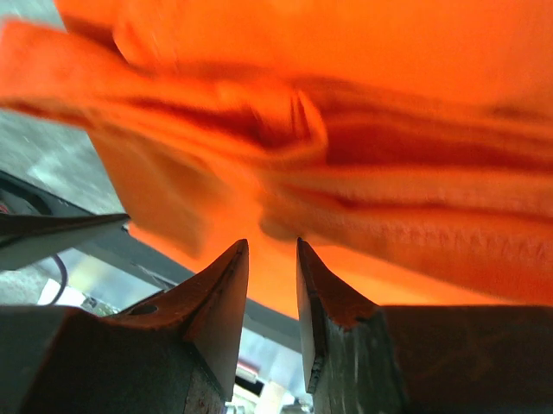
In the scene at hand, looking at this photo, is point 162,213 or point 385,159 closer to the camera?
point 385,159

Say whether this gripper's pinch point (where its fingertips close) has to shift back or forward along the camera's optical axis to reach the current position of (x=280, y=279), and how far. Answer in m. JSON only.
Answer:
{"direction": "forward", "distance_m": 0.044}

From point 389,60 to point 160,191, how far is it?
0.119 meters

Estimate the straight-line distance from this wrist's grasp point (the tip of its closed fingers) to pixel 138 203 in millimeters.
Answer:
88

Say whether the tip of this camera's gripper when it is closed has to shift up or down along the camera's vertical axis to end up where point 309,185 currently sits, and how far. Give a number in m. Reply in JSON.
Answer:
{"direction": "up", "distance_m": 0.025}

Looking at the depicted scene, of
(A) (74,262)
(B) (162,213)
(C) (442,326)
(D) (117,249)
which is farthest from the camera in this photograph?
(A) (74,262)

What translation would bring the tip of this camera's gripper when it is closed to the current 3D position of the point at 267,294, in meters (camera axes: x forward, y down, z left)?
(0.070, 0.039, 0.005)

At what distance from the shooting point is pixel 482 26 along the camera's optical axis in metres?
0.076

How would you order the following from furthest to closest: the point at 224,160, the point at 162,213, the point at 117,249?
the point at 117,249 > the point at 162,213 > the point at 224,160

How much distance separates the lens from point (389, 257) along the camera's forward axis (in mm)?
129

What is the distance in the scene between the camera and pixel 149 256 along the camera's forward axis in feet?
1.036

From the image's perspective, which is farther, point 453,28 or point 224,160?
point 224,160

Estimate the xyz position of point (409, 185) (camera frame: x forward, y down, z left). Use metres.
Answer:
(0.104, -0.006, -0.039)

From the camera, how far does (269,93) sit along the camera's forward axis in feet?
0.323

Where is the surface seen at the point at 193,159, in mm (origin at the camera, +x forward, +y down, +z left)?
(125, -17, 33)

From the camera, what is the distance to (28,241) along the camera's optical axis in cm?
16.6

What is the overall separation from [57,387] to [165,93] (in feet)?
0.292

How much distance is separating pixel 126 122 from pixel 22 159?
0.695 ft

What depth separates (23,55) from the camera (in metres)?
0.109

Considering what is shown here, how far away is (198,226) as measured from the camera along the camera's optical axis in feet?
0.583

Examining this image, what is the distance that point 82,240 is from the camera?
200 mm

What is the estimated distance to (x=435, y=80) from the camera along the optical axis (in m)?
0.086

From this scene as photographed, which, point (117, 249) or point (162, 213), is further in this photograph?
point (117, 249)

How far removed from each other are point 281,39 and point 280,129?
0.99 inches

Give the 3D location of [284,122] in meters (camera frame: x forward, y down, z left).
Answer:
(0.102, -0.025, 0.000)

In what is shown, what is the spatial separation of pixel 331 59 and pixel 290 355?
0.379m
